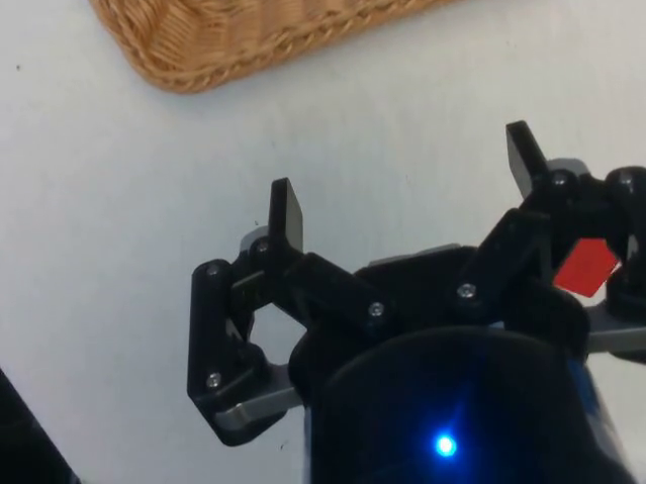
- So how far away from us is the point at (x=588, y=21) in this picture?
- 0.405 m
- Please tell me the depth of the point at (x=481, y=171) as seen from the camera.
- 0.458 m
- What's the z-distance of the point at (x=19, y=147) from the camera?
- 0.480 m
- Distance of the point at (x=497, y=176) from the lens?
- 0.459 m
